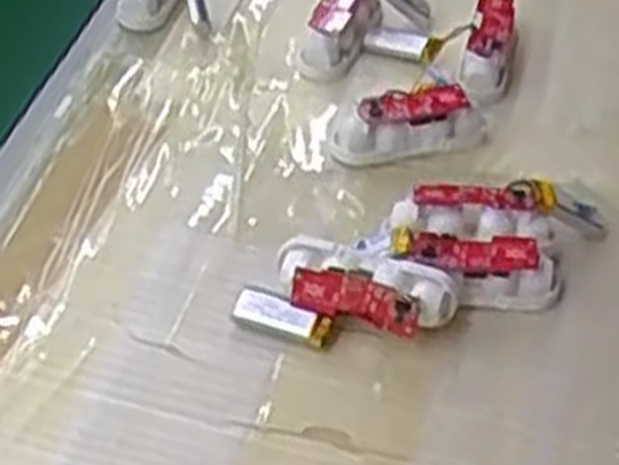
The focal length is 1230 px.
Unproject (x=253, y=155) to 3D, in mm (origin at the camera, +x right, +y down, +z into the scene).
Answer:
(-21, -30, 479)

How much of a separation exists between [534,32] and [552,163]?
0.284 ft

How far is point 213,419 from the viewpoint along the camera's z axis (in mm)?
396

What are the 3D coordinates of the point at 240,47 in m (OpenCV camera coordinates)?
(-0.029, -0.079, 0.537)

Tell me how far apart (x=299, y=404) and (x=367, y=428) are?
0.077ft

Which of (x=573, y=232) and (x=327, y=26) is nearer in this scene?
(x=573, y=232)

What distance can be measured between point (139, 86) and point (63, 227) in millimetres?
89

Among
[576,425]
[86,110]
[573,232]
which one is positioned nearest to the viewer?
[576,425]

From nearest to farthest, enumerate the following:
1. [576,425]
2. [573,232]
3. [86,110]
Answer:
[576,425], [573,232], [86,110]

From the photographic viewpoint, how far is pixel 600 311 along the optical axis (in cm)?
43.4

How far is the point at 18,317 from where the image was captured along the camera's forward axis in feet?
1.38

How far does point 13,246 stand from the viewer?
44.5cm

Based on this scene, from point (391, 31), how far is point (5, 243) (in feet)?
0.63

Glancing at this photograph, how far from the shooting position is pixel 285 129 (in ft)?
1.62

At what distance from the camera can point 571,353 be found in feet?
1.38

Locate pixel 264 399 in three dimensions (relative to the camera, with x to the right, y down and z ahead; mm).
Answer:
(-15, 54, 400)

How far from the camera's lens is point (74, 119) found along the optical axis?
503mm

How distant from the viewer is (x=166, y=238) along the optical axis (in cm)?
45.2

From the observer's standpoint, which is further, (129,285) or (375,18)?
(375,18)

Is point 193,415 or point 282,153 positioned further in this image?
point 282,153

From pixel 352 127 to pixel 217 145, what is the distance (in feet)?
0.17

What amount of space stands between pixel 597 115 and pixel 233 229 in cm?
16.2

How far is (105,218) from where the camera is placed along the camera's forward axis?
455 millimetres
